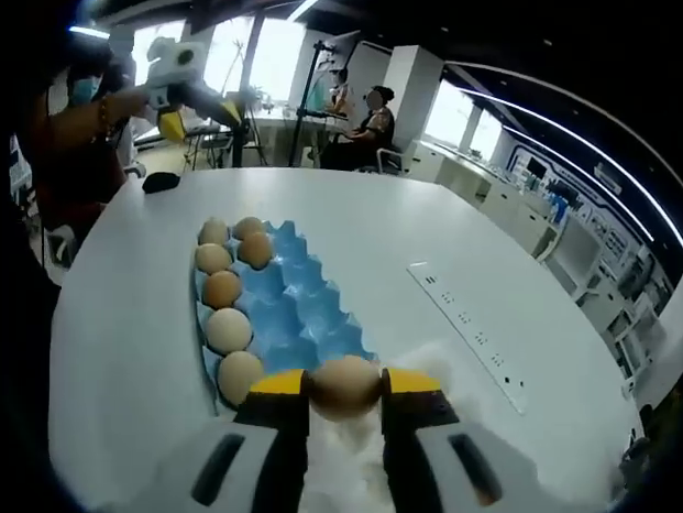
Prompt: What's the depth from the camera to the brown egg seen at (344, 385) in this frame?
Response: Depth: 9 centimetres.

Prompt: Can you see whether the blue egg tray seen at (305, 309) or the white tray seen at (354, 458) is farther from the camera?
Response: The blue egg tray is the farther one.

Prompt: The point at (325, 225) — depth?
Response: It's about 41 centimetres away.

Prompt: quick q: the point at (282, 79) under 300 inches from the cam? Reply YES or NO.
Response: YES

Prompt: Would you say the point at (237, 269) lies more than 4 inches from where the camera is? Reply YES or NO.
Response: YES

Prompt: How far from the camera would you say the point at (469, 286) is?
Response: It's 37 centimetres away.

